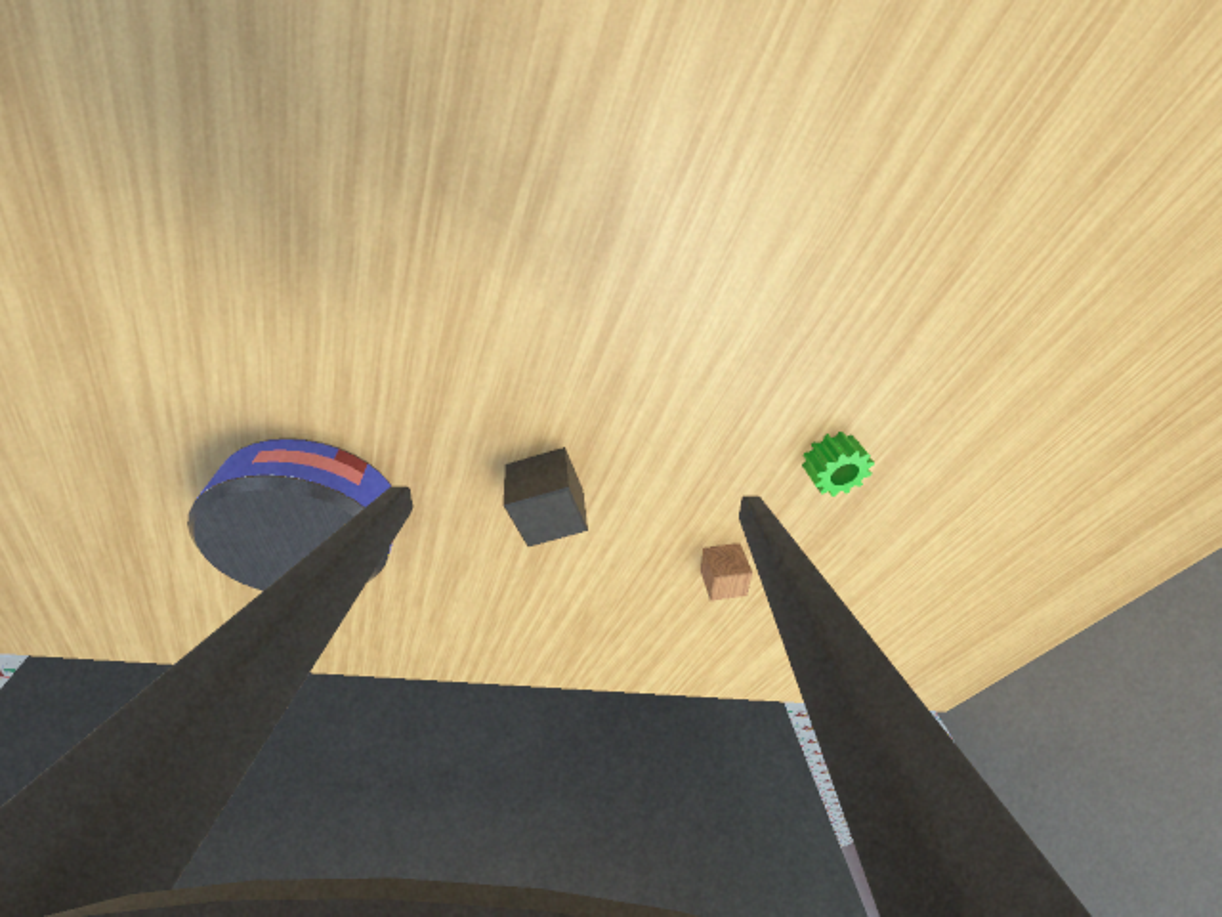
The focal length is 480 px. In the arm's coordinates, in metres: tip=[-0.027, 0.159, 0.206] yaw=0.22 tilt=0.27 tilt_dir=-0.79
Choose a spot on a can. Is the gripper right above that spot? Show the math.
Can: at (279, 507)
Spot straight below the gripper: (558, 333)
Offset right in the image: about -0.126 m
Offset up in the image: about -0.061 m
Image right, in the arm's axes = (cos(yaw), sin(yaw)) = (cos(0.22), sin(0.22)) = (0.976, 0.218)
Image up, in the arm's axes = (-sin(yaw), cos(yaw)) = (-0.218, 0.976)
Move = offset right * image right + offset up * image up = -0.126 * (0.976, 0.218) + (-0.061) * (-0.218, 0.976) = (-0.110, -0.087) m
Target = tip + move = (-0.027, 0.159) + (-0.110, -0.087) = (-0.137, 0.072) m
Length of the move = sqrt((-0.110)^2 + (-0.087)^2) = 0.140 m
Lined up (within 0.02 m)? 0.140 >= 0.02, so no
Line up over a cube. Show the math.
Cube: at (545, 497)
Spot straight below the gripper: (558, 333)
Offset right in the image: about -0.011 m
Offset up in the image: about -0.068 m
Image right, in the arm's axes = (cos(yaw), sin(yaw)) = (cos(0.22), sin(0.22)) = (0.976, 0.218)
Image up, in the arm's axes = (-sin(yaw), cos(yaw)) = (-0.218, 0.976)
Move = offset right * image right + offset up * image up = -0.011 * (0.976, 0.218) + (-0.068) * (-0.218, 0.976) = (0.004, -0.069) m
Target = tip + move = (-0.027, 0.159) + (0.004, -0.069) = (-0.023, 0.090) m
Length of the move = sqrt(0.004^2 + (-0.069)^2) = 0.069 m
Lined up before the move (within 0.02 m)? 0.069 >= 0.02, so no
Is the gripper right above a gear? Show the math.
Gear: at (833, 457)
Spot straight below the gripper: (558, 333)
Offset right in the image: about 0.147 m
Offset up in the image: about -0.071 m
Image right, in the arm's axes = (cos(yaw), sin(yaw)) = (cos(0.22), sin(0.22)) = (0.976, 0.218)
Image up, in the arm's axes = (-sin(yaw), cos(yaw)) = (-0.218, 0.976)
Move = offset right * image right + offset up * image up = 0.147 * (0.976, 0.218) + (-0.071) * (-0.218, 0.976) = (0.159, -0.037) m
Target = tip + move = (-0.027, 0.159) + (0.159, -0.037) = (0.132, 0.122) m
Length of the move = sqrt(0.159^2 + (-0.037)^2) = 0.163 m
Lined up (within 0.02 m)? 0.163 >= 0.02, so no
